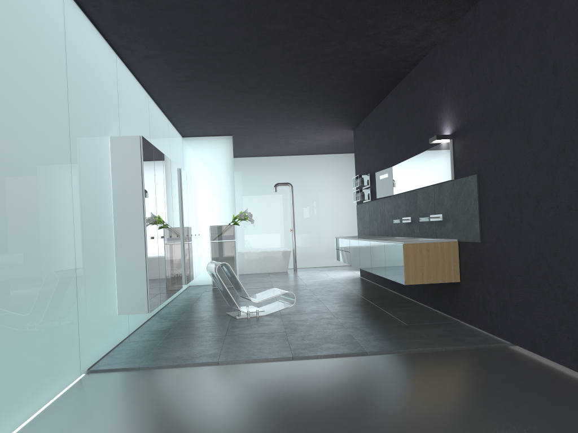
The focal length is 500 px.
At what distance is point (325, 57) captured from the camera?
7.25 m

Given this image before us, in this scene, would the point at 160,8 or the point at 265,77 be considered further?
the point at 265,77

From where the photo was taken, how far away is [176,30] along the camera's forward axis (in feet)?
19.8

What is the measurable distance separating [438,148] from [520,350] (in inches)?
119

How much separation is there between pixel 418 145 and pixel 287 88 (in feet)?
8.26

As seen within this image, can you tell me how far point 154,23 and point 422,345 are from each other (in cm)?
474

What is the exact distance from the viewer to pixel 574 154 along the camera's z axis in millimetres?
4090

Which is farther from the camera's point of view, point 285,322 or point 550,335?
point 285,322

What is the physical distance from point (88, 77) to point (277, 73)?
127 inches

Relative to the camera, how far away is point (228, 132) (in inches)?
489

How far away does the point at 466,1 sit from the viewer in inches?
222

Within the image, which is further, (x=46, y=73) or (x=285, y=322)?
(x=285, y=322)

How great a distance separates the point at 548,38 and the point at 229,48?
3936 millimetres

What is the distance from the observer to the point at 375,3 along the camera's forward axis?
5562 mm

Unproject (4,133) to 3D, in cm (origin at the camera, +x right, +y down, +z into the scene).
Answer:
(-203, -67, 357)

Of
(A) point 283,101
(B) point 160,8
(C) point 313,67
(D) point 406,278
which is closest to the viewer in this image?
(B) point 160,8

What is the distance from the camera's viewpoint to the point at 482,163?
5.74 meters

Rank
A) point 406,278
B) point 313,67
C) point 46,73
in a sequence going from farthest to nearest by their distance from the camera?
1. point 313,67
2. point 406,278
3. point 46,73

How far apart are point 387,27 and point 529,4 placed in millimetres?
1963

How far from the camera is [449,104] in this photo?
260 inches

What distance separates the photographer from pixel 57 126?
4.55m

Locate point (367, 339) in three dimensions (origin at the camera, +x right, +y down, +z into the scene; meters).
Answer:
(0.91, 1.30, 5.81)

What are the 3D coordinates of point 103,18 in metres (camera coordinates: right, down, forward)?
(-2.09, -2.35, 5.62)
